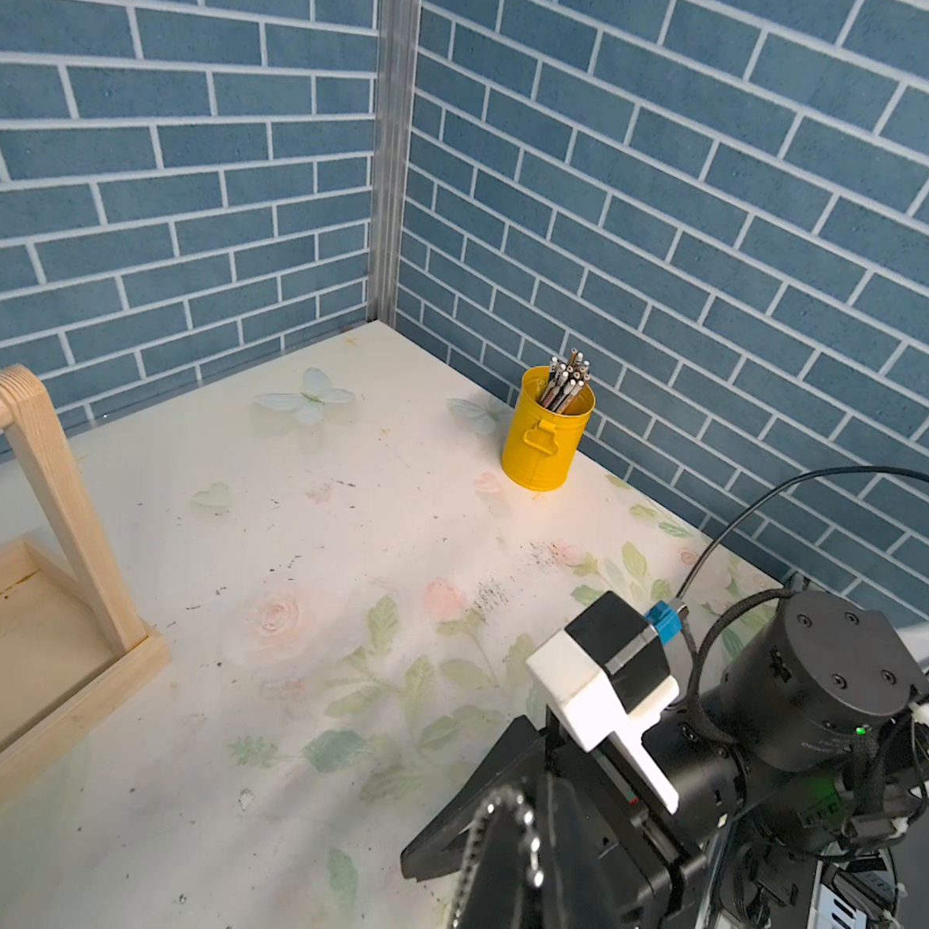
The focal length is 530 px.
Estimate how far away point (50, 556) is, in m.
0.428
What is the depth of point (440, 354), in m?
0.855
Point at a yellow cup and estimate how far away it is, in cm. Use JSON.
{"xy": [543, 434], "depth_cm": 61.7}
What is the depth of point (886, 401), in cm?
55.7
